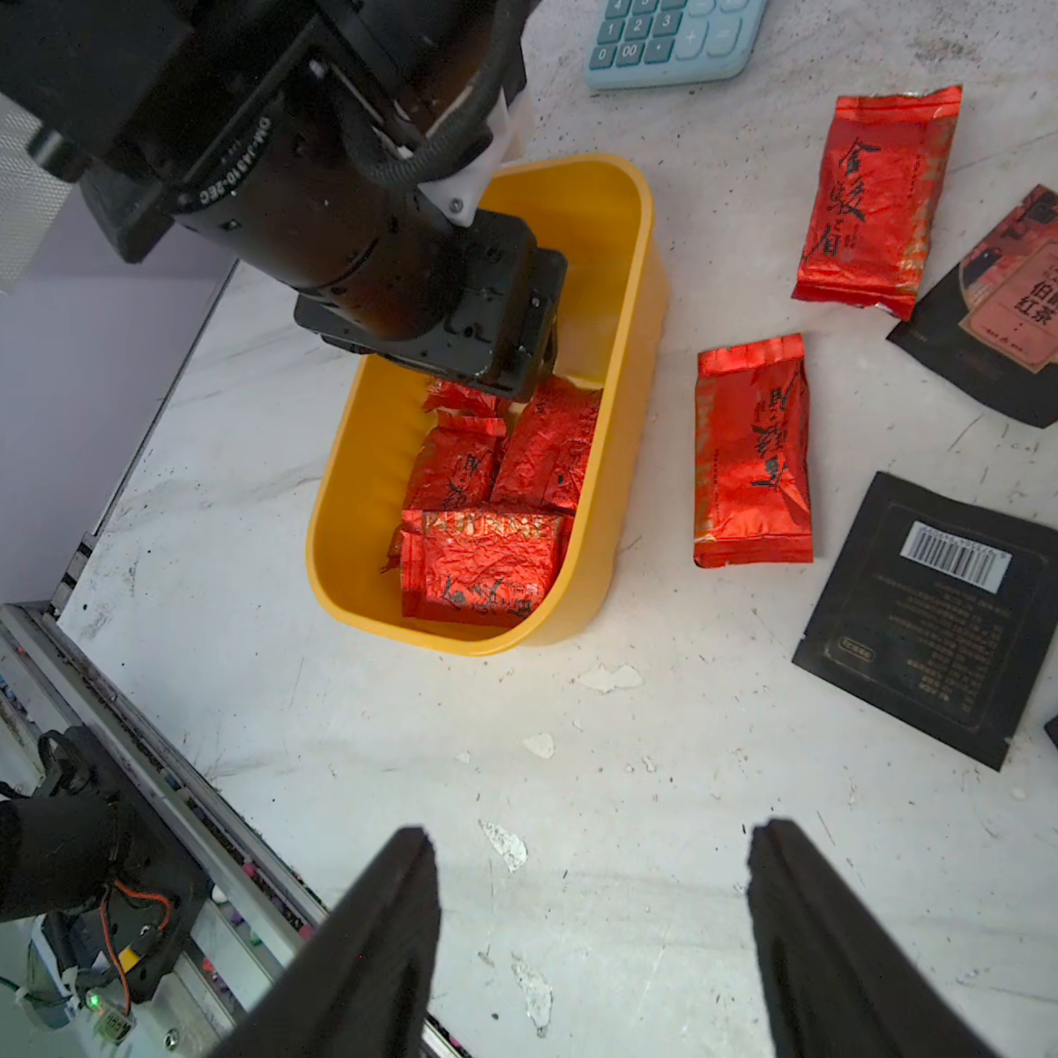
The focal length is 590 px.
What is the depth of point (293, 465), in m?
0.442
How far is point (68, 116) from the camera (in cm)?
12.8
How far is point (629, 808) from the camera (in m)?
0.270
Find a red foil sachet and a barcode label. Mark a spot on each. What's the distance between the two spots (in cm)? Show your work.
Red foil sachet: pixel (890, 134), depth ≈ 27.3 cm
Barcode label: pixel (965, 560), depth ≈ 23.8 cm
Offset across the image ≈ 18.1 cm
Depth offset = 27.3 − 23.8 = 3.5 cm
Total distance = √(offset across the image² + depth offset²) = √(18.1² + 3.5²) = 18.4 cm
